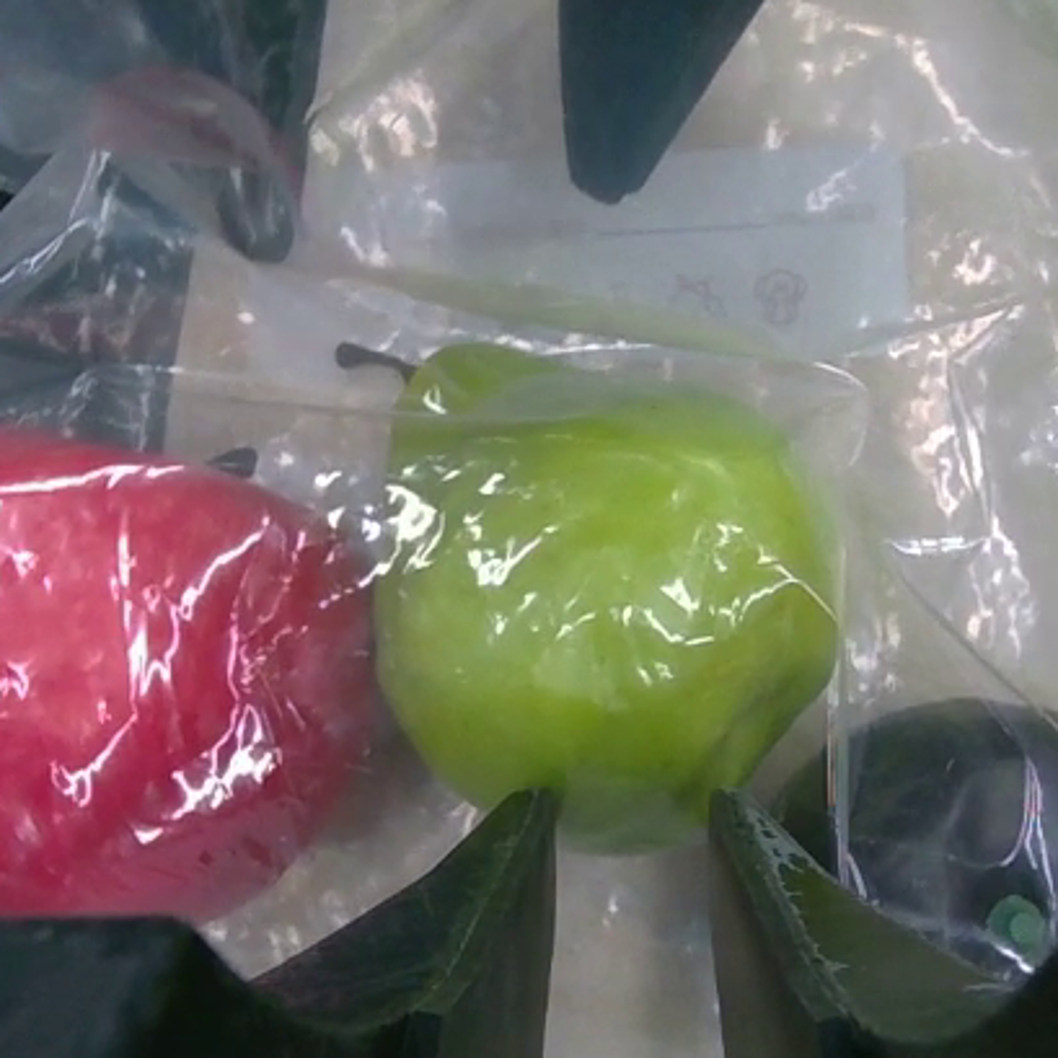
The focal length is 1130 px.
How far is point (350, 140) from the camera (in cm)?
22.1
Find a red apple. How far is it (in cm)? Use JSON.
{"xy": [99, 710], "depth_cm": 14.0}
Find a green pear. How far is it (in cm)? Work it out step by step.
Location: (609, 632)
Edges: (388, 563), (833, 660)
Span in the image = sqrt((833 - 388)^2 + (660 - 563)^2) = 455 px
Actual span ≈ 6.4 cm
Distance = focal length * actual span / span in the image = 1130 * 6.4 / 455 = 15.9 cm
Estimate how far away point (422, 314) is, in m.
0.22
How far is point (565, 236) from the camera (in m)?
0.22
